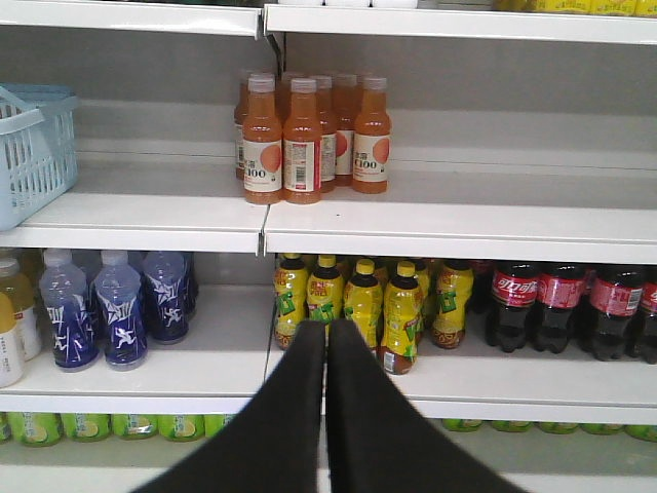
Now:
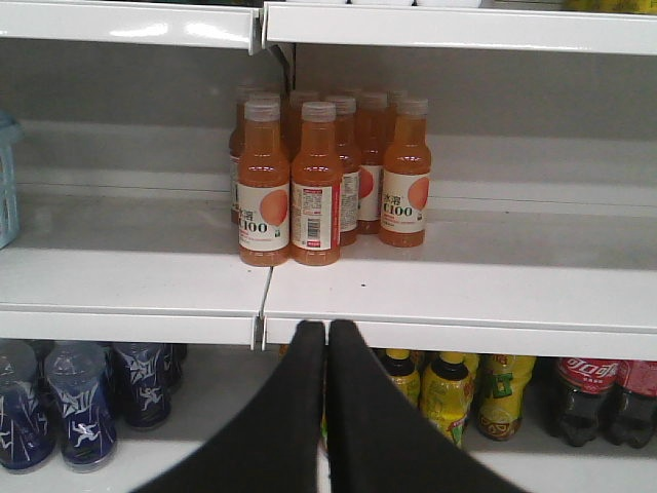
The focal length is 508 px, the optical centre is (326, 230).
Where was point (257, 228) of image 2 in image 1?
[257, 174]
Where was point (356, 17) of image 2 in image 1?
[331, 15]
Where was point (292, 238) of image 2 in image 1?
[284, 183]
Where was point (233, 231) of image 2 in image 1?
[238, 183]
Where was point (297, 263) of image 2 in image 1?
[288, 203]
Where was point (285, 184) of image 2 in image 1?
[279, 140]
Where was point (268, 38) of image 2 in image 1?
[268, 28]
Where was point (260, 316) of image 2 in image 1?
[261, 233]
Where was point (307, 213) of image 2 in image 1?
[295, 162]
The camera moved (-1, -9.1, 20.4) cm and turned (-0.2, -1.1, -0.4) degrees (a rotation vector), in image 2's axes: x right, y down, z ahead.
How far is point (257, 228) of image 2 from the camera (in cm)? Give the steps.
In image 1: (257, 174)
Lens distortion: small
Corrected for the turn = (257, 174) rotated by (0.2, 1.1, 0.4) degrees = (267, 172)
Shift in y = 172 - 228 = -56 px
Pixels from centre = 172 - 230 = -58 px
Depth = (focal length · move down - pixels from centre · move ahead) / shift = (508 · (-9.1) - (-58) · 20.4) / (-56) = (-4622.8 - (-1183.2)) / (-56) = -3439.6 / (-56) = 61.4 cm
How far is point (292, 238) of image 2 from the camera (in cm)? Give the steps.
In image 1: (284, 183)
Lens distortion: small
Corrected for the turn = (284, 183) rotated by (0.2, 1.1, 0.4) degrees = (294, 181)
Shift in y = 181 - 238 = -57 px
Pixels from centre = 181 - 230 = -49 px
Depth = (focal length · move down - pixels from centre · move ahead) / shift = (508 · (-9.1) - (-49) · 20.4) / (-57) = (-4622.8 - (-999.6)) / (-57) = -3623.2 / (-57) = 63.6 cm
